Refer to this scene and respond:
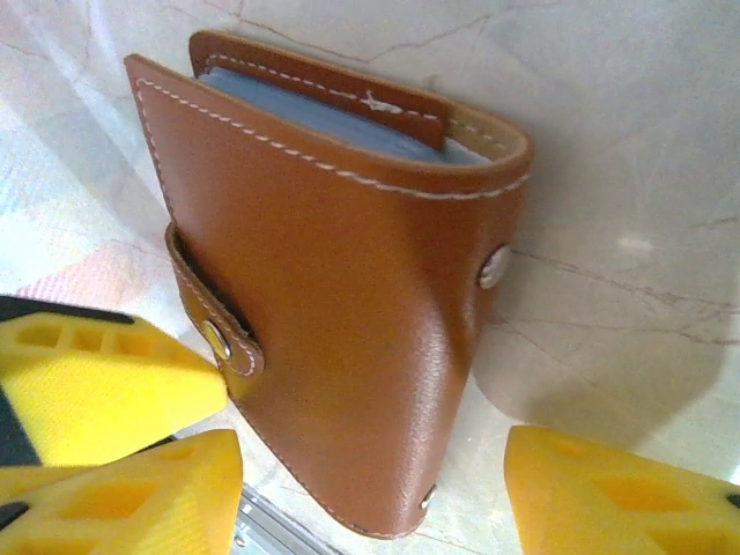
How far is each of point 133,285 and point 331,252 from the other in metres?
0.16

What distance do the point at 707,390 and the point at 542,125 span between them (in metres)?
0.04

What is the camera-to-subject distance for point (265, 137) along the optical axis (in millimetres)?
66

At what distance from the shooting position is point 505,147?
0.06m

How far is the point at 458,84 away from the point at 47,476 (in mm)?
87

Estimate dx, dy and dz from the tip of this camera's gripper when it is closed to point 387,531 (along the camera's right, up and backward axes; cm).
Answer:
(0.4, -2.8, -2.1)

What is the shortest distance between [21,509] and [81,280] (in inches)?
8.70

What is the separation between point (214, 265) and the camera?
0.315ft

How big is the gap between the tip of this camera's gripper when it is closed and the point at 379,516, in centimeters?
2.8

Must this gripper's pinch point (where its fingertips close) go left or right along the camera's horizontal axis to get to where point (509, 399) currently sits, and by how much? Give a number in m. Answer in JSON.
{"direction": "right", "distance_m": 0.028}

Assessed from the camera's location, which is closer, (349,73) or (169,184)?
(349,73)

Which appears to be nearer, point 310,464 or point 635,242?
point 635,242

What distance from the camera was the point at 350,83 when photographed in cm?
7.1

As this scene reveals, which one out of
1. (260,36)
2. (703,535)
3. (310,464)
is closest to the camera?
(703,535)

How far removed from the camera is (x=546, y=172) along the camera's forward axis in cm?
6.4

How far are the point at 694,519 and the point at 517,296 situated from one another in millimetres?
38

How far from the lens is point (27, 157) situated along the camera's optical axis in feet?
0.67

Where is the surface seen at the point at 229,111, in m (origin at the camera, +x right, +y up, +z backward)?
(-0.021, 0.026, -0.069)

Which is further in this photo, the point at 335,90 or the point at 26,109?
the point at 26,109

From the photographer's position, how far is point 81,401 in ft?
0.42

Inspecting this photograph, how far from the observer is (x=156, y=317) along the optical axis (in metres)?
0.20

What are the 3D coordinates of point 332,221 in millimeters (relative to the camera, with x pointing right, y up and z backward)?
(-5, 8, -64)

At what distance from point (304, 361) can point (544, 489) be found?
4.8 centimetres

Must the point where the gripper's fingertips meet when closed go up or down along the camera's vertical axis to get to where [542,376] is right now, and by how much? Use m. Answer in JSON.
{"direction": "up", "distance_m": 0.017}

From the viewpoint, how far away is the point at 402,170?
2.13 inches

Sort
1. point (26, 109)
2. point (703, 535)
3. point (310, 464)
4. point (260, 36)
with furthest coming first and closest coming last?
point (26, 109) → point (310, 464) → point (260, 36) → point (703, 535)

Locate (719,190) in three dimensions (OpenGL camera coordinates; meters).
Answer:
(0.042, 0.010, -0.053)
